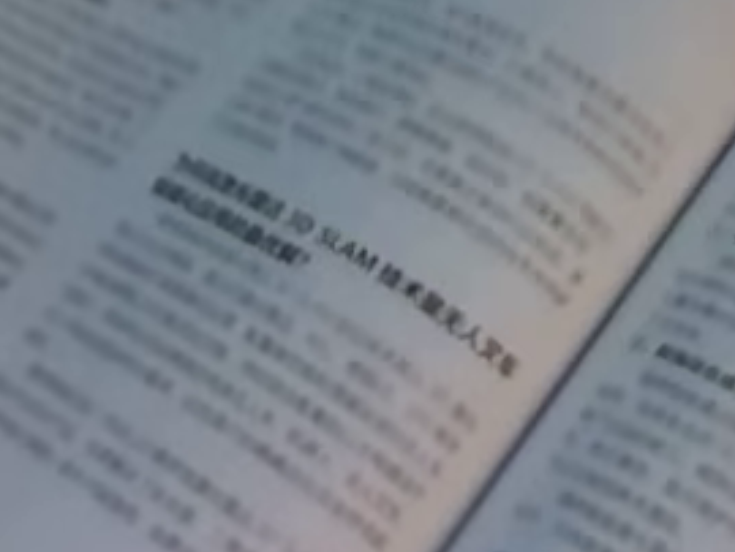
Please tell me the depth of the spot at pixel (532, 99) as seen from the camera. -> Depth: 11.3 in.
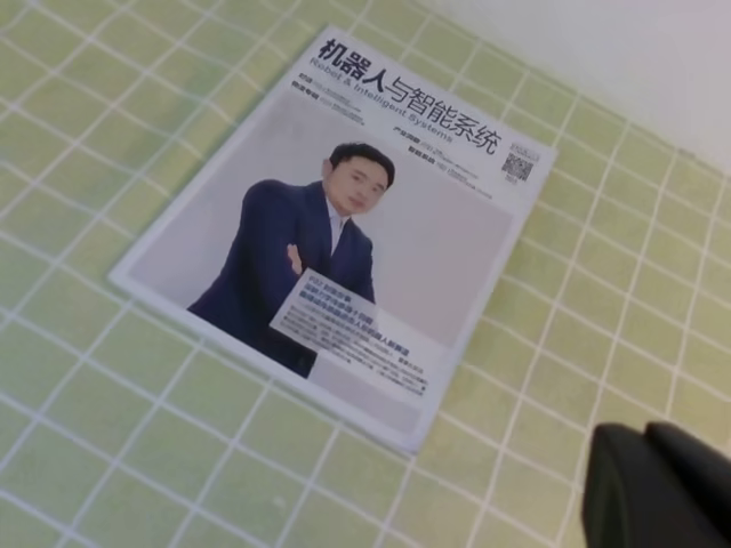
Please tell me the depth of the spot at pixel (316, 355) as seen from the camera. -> Depth: 16.7 in.
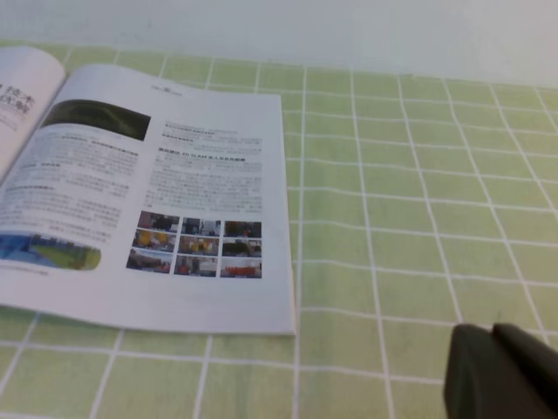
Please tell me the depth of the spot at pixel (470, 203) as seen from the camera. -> Depth: 15.7 in.
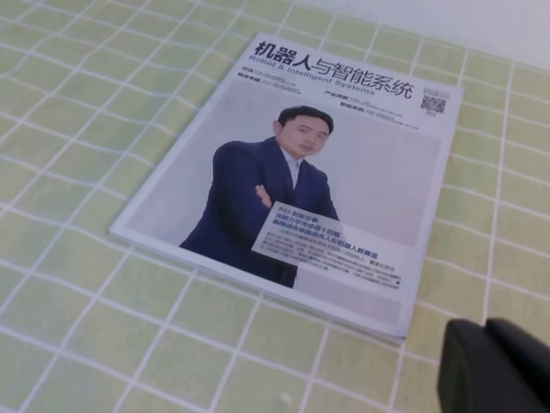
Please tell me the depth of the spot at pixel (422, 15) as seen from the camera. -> Depth: 21.8 in.
